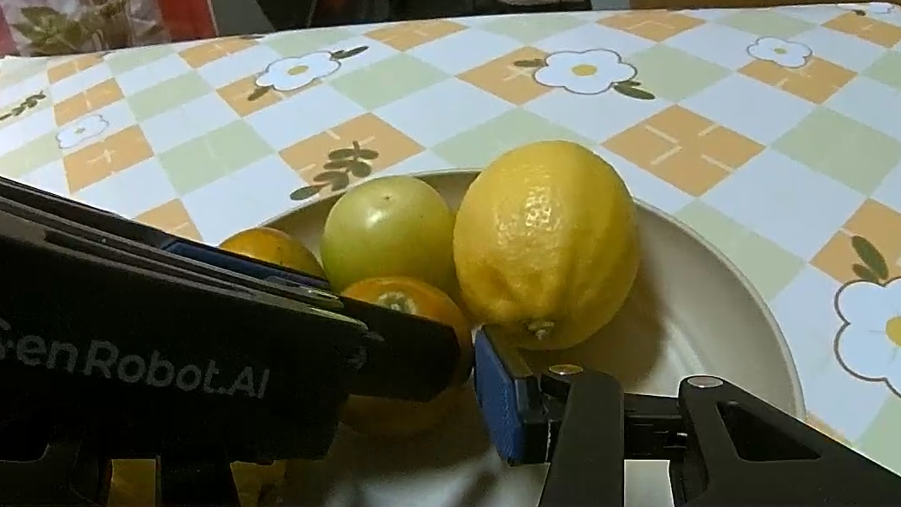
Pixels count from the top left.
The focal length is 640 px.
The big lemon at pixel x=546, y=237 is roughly 51 mm across.
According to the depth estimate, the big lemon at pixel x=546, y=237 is 159 mm from the camera.
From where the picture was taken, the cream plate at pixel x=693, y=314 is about 172 mm away.
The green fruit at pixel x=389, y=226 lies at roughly 191 mm from the camera.
